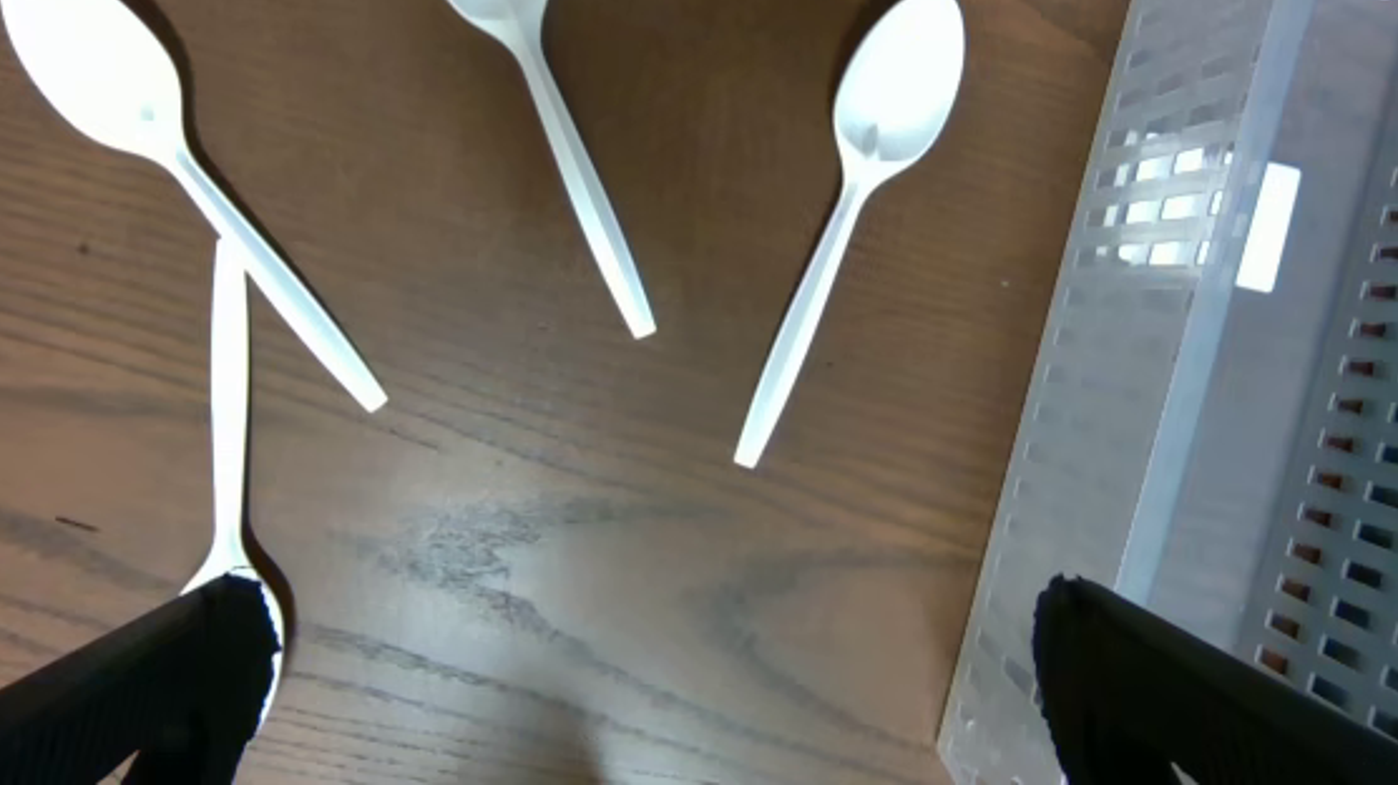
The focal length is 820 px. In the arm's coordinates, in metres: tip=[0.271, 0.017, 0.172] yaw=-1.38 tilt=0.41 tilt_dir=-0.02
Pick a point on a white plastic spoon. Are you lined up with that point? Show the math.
White plastic spoon: at (94, 56)
Going straight down, the gripper lands at: (594, 403)
Gap right in the image ≈ -0.155 m
Gap up in the image ≈ 0.110 m
Image right, in the arm's axes = (cos(yaw), sin(yaw)) = (cos(-1.38), sin(-1.38)) = (0.190, -0.982)
Image up, in the arm's axes = (-sin(yaw), cos(yaw)) = (0.982, 0.190)
Move = gap right × image right + gap up × image up = -0.155 × (0.190, -0.982) + 0.110 × (0.982, 0.190) = (0.079, 0.173) m
Goal = tip + move = (0.271, 0.017) + (0.079, 0.173) = (0.350, 0.190) m
Distance to move = √(0.079² + 0.173²) = 0.190 m
Lined up (within 0.02 m)? 0.190 ≥ 0.02, so no
